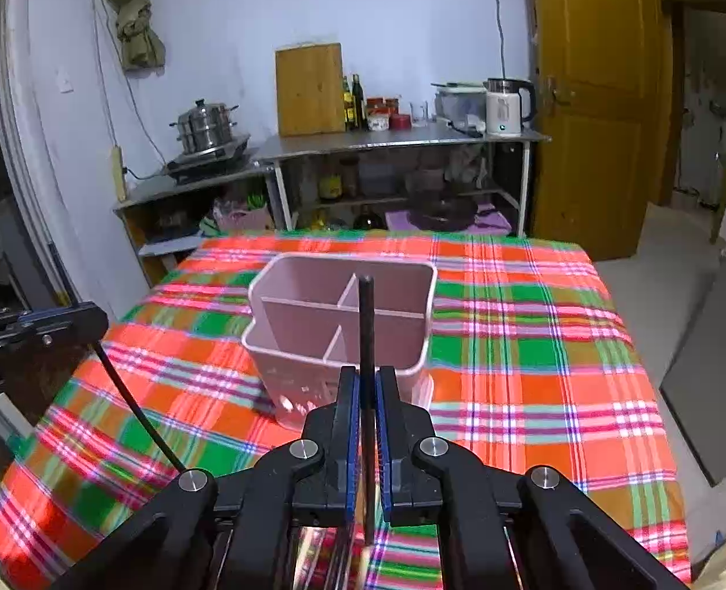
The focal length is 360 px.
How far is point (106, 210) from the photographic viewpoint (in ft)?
3.877

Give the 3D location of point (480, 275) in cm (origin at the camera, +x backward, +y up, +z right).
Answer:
(-51.2, 2.8, 17.4)

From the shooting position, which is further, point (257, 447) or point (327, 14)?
point (327, 14)

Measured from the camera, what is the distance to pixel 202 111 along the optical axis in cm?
122.1

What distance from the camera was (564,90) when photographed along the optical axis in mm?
1183

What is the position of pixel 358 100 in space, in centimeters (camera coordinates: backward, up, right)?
(-148.9, 90.2, -2.1)

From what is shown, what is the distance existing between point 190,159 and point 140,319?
3.322 feet

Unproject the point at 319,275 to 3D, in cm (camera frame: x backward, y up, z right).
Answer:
(-32.8, 1.8, -4.0)

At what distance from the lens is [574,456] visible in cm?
25.7

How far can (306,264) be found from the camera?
1.068ft

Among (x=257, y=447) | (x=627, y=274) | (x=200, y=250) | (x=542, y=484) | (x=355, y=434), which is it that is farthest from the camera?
(x=627, y=274)

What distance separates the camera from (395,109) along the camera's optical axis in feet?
5.021

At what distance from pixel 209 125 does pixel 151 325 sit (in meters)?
1.123

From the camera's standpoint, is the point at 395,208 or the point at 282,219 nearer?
the point at 282,219

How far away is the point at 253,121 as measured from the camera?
155.6cm

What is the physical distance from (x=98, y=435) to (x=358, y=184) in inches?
60.57

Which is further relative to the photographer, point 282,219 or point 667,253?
point 667,253

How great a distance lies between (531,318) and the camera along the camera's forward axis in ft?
1.339

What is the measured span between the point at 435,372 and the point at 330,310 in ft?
0.494

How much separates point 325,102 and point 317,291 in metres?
1.441

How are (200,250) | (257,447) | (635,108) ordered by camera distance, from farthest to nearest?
(635,108)
(200,250)
(257,447)

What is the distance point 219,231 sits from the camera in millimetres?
1410

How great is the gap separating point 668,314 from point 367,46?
198.1 centimetres
